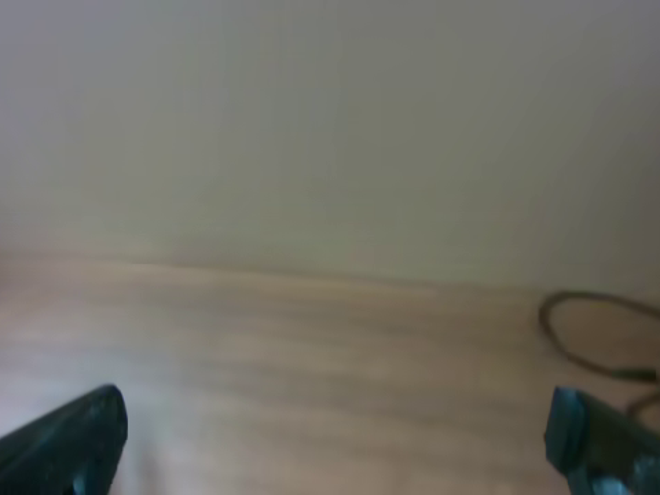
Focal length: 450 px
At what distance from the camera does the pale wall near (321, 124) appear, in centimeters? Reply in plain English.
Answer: In camera coordinates, the pale wall near (321, 124) has a depth of 56.3 centimeters.
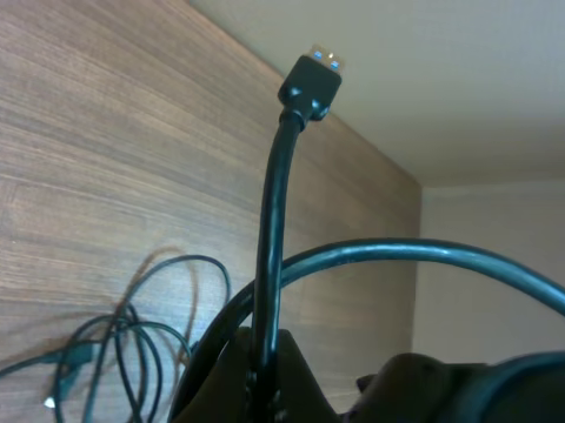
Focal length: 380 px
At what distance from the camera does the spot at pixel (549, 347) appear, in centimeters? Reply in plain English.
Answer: In camera coordinates, the spot at pixel (549, 347) has a depth of 80.2 centimeters.
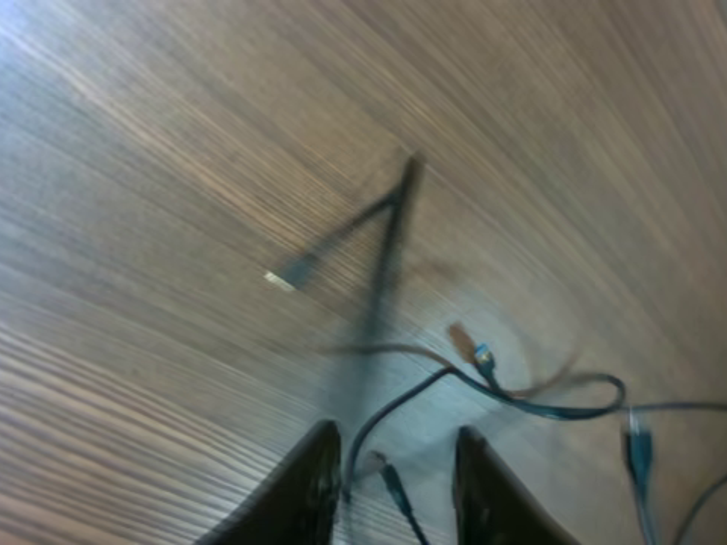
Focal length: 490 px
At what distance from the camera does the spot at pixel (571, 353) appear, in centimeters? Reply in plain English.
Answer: In camera coordinates, the spot at pixel (571, 353) has a depth of 43.5 centimeters.
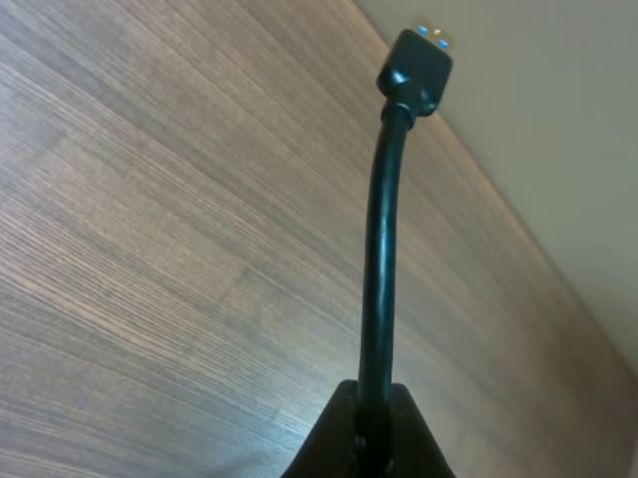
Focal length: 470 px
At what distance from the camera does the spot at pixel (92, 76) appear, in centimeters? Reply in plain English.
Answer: In camera coordinates, the spot at pixel (92, 76) has a depth of 35.1 centimeters.
